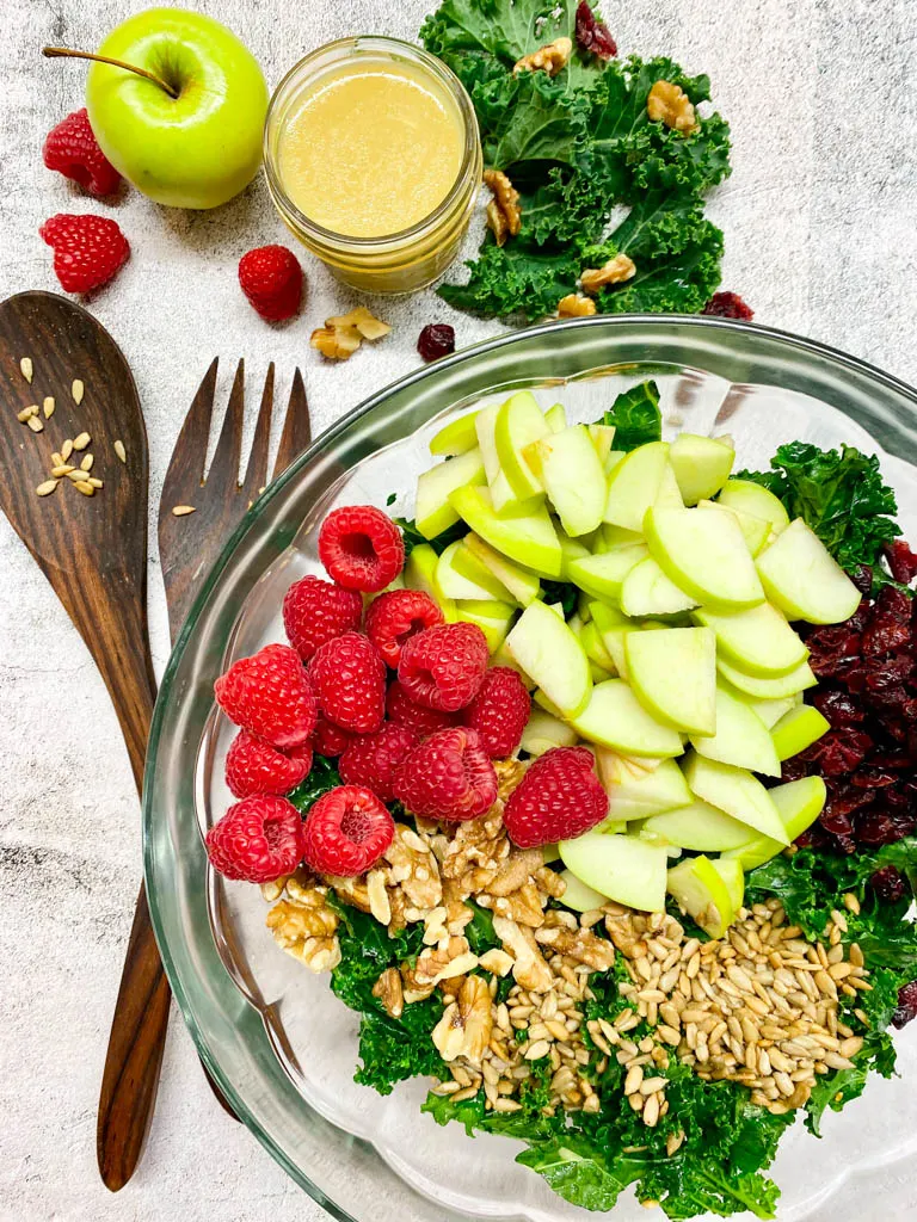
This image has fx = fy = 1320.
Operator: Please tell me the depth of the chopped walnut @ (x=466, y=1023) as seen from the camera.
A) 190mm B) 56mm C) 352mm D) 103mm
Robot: C
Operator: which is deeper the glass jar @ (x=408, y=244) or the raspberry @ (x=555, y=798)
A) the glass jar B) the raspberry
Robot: A
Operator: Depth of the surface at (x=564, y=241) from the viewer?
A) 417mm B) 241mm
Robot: A
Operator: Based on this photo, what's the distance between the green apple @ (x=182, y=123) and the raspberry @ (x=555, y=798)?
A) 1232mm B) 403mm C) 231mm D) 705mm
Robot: C
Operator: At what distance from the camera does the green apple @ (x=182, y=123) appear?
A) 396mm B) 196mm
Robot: A
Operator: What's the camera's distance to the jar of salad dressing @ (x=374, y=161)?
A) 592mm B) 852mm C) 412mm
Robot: C
